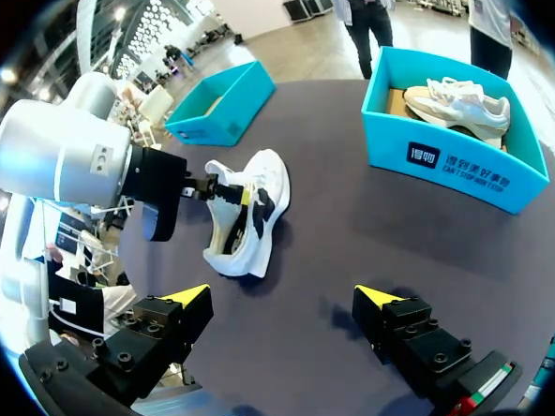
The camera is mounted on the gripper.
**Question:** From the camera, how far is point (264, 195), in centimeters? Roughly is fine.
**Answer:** About 38 centimeters from the camera.

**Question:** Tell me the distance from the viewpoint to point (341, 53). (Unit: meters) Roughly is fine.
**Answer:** I'd say 2.05 meters.

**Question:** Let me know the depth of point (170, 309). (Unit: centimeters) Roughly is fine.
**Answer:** Around 7 centimeters.

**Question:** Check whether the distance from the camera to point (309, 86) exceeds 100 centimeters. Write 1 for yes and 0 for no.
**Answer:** 0

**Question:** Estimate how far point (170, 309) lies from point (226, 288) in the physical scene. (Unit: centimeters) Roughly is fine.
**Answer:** Roughly 37 centimeters in a straight line.

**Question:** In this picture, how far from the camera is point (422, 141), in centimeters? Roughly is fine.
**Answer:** Roughly 23 centimeters from the viewpoint.

